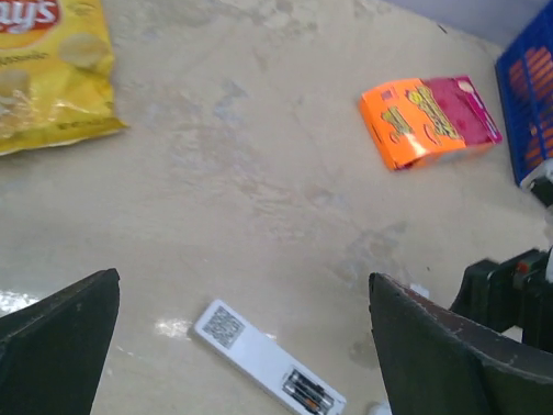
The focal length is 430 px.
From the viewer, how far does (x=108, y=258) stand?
0.37 m

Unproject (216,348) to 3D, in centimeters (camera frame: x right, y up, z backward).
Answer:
(-5.0, -11.8, -35.4)

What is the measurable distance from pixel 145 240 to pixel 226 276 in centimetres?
8.1

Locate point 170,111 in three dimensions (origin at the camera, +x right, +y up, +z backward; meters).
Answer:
(-0.111, 0.101, -0.448)

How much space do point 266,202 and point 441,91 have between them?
282mm

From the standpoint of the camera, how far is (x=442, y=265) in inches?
19.50

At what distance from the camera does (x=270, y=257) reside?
1.391 ft

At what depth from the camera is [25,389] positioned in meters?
0.09

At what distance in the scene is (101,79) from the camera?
39.9 cm

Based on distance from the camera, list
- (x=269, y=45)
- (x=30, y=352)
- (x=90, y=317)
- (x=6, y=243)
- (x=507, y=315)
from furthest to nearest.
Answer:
(x=269, y=45)
(x=6, y=243)
(x=507, y=315)
(x=90, y=317)
(x=30, y=352)

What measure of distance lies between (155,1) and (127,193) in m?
0.25

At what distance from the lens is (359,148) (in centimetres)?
51.9

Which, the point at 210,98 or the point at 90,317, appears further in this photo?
the point at 210,98

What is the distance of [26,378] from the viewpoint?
88 mm

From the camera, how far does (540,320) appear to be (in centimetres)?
27.0

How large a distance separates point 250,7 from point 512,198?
42.9 centimetres

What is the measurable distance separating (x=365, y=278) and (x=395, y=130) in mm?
181

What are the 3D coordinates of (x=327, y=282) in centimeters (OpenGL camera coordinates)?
(5.2, -7.6, -43.5)

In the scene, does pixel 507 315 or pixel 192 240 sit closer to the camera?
pixel 507 315

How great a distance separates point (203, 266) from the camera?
397 mm

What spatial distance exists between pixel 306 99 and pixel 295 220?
6.33 inches

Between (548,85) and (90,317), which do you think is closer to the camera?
(90,317)

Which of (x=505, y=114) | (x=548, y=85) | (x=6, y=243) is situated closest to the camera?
(x=6, y=243)
